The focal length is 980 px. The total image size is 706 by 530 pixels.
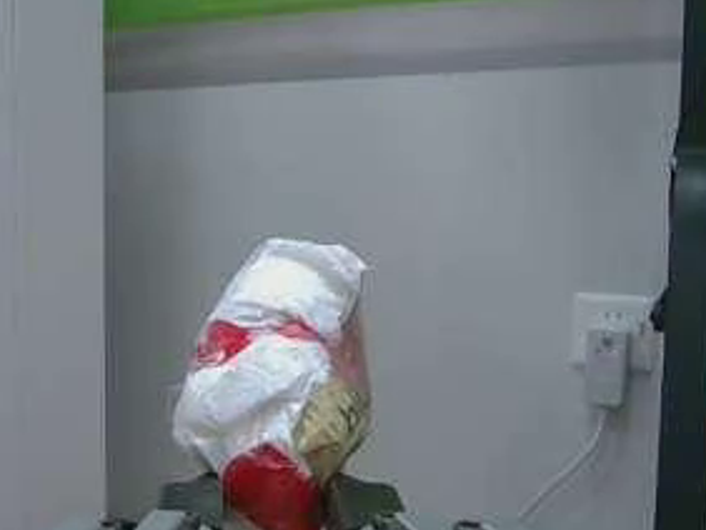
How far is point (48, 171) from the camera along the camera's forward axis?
3.268ft

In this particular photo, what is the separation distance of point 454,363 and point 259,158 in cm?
36.8

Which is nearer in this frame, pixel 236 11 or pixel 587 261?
pixel 587 261

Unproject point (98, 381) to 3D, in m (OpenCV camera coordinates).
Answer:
(-0.294, 0.135, 1.105)

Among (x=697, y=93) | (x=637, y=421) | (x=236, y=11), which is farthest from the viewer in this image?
(x=236, y=11)

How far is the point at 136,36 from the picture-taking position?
134.9 centimetres

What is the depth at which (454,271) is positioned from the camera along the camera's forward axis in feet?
3.987

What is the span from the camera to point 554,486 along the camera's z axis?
3.889ft

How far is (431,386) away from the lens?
4.057 ft

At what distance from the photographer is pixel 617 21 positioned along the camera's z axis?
1129mm

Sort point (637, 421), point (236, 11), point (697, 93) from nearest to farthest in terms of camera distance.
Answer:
point (697, 93) → point (637, 421) → point (236, 11)

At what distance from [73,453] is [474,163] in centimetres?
57.7

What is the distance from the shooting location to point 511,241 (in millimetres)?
1188

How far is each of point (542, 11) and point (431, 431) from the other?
51.7 cm

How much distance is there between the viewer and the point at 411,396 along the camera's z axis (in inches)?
49.02

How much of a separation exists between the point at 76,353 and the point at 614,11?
70.7 cm

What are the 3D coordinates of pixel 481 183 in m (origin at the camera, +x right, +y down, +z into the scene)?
(0.149, -0.097, 1.195)

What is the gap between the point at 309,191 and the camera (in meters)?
1.275

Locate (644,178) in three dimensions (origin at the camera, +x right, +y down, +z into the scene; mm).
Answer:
(317, -95, 1131)

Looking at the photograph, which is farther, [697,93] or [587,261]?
[587,261]

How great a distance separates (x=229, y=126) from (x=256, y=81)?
0.234 ft

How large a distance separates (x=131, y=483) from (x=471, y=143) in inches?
27.24

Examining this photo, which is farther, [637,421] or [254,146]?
[254,146]
